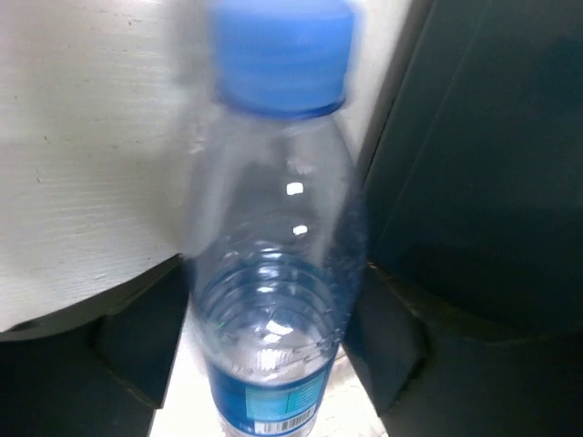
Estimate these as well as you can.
**What's the as-the-crow-flies distance from the spot at pixel (20,271) to the spot at pixel (79,18), in cm? No need to be exact. Say it as you would aloud.**
Nine centimetres

**The spot at pixel (503,203) — depth, in cm? No need to be exact. Say it as you would aloud.**
Ten centimetres

**The spot at pixel (418,243) — depth, in cm? No need to be exact. Say it as you would aloud.**
Thirteen centimetres

